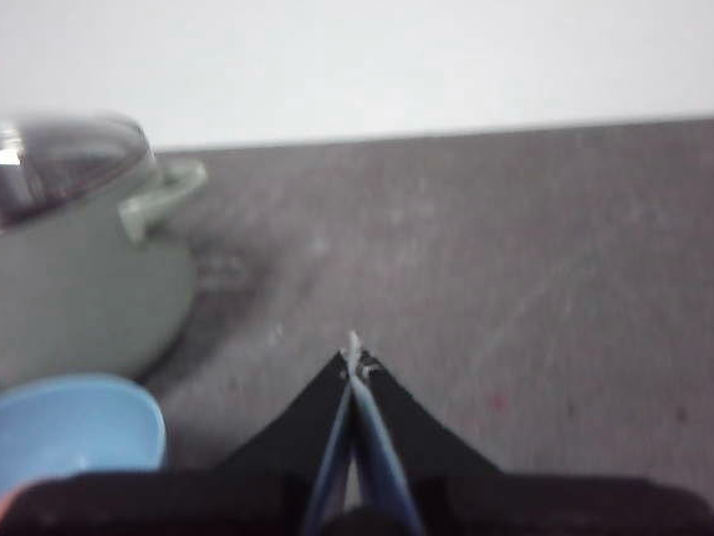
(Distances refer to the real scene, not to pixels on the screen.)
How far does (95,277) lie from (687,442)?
0.307 metres

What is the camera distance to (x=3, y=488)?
0.268 metres

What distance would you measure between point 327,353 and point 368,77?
1.597ft

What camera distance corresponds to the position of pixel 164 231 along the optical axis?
1.132 ft

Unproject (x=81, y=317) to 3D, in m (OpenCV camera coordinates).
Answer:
(-0.144, 0.026, 0.295)

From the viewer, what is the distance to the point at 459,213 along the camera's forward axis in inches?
20.66

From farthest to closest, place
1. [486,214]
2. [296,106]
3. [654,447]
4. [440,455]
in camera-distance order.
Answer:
[296,106] → [486,214] → [654,447] → [440,455]

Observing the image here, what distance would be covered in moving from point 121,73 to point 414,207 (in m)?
0.514

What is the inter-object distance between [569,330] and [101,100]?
2.466ft

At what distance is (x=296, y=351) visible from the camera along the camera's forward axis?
37.1 cm

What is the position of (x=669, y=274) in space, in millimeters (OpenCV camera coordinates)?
(218, 4, 394)

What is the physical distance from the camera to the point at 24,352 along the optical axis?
0.280m

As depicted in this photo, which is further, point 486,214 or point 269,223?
point 269,223

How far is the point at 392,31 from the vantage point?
0.703 metres

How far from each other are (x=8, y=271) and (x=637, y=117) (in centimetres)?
69.9

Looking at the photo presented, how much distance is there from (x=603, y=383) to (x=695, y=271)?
14.2cm

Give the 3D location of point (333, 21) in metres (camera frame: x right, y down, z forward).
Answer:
(-0.029, -0.314, 0.710)

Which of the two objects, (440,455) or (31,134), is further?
(31,134)

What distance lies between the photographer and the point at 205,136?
2.713 feet

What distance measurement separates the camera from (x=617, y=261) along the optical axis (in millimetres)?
416

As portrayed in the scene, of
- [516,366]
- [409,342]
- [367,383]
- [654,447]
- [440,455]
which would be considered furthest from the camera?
[409,342]

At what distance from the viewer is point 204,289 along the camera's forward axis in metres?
0.458

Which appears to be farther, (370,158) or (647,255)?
(370,158)
